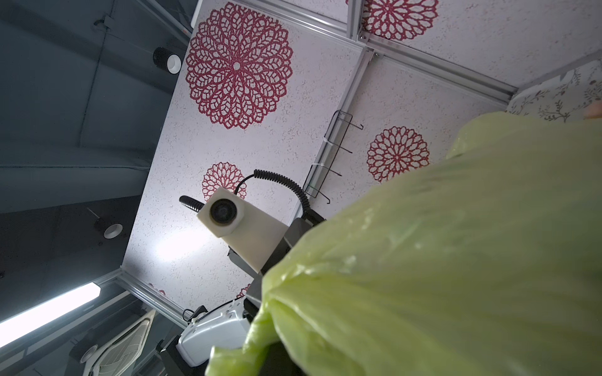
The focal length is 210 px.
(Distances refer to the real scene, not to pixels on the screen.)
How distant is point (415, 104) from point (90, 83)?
8.153 feet

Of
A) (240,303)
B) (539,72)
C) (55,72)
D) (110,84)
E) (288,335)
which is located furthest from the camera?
(110,84)

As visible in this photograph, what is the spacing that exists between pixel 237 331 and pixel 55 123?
7.804ft

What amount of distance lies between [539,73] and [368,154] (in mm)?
384

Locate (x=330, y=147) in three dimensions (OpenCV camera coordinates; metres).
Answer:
(0.094, -0.102, 0.628)

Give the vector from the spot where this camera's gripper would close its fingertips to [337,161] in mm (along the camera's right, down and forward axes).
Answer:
(120, -117, 557)

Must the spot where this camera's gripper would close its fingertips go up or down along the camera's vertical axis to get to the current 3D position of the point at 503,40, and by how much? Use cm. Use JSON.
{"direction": "up", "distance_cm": 32.0}

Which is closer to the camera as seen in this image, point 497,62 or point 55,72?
point 497,62

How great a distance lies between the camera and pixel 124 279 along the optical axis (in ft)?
2.709

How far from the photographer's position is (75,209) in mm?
1950

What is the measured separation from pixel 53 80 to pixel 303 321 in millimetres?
2503

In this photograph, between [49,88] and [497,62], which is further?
[49,88]

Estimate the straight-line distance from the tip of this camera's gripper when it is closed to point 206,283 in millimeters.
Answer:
808

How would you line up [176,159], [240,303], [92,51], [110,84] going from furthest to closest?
[110,84]
[92,51]
[176,159]
[240,303]

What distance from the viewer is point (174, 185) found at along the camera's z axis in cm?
77.0

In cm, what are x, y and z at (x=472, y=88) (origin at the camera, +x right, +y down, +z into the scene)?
(46.1, -23.5, 55.5)

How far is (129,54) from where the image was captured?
1973 millimetres

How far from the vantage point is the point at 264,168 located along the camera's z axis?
700 mm

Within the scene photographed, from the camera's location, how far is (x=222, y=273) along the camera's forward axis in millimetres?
754

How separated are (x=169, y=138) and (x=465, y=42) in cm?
90.0

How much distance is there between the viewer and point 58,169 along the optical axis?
165.6cm

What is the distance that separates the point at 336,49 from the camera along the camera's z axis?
629mm

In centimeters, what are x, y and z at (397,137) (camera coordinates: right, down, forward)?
(28.9, -12.8, 61.6)

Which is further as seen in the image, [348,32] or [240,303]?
[348,32]

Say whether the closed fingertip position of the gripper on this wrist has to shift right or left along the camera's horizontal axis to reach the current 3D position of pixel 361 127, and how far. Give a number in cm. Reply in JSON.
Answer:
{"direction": "right", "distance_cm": 18.7}

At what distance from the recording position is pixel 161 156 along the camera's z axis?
0.772m

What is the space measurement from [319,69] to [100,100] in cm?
227.3
